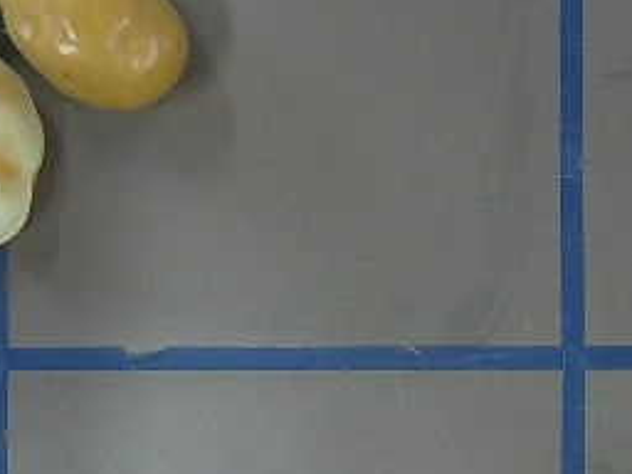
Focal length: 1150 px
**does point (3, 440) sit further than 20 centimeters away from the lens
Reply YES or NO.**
YES.

